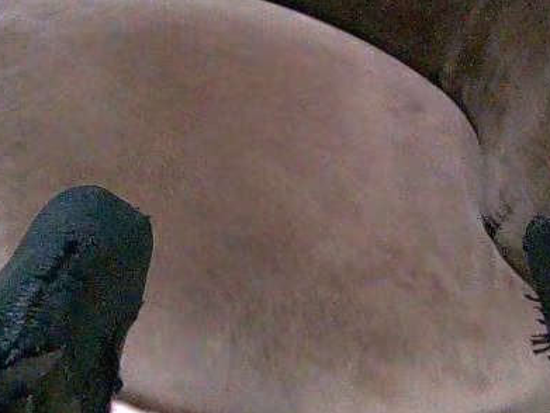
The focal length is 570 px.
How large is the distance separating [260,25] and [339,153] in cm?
25.3

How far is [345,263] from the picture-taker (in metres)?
0.396

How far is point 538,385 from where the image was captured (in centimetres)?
38.1

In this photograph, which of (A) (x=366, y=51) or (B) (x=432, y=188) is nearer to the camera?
(B) (x=432, y=188)

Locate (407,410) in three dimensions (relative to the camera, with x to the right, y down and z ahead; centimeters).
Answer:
(7.9, 12.1, 34.2)

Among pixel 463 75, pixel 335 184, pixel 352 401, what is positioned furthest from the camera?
pixel 463 75

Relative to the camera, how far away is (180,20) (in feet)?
2.058

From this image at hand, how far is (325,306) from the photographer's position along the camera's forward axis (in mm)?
371

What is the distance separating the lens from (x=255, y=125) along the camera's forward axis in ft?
1.593

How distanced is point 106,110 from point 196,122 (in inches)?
3.00

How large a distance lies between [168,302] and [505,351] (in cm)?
22.4

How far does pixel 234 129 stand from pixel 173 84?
8.1 cm

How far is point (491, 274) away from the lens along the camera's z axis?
0.417m

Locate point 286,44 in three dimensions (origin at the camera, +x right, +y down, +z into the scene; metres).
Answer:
(0.013, -0.182, 0.628)

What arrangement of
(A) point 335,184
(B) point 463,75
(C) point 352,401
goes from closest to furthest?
(C) point 352,401, (A) point 335,184, (B) point 463,75

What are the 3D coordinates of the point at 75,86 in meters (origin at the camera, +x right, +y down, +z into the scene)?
(-0.174, -0.105, 0.498)

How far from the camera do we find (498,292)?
40.7 centimetres

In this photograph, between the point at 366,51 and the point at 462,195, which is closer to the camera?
the point at 462,195

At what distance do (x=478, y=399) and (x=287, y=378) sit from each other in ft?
0.402

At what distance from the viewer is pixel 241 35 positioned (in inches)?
24.39

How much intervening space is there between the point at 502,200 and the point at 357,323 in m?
0.164

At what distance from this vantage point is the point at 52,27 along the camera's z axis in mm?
570

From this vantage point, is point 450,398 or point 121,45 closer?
point 450,398
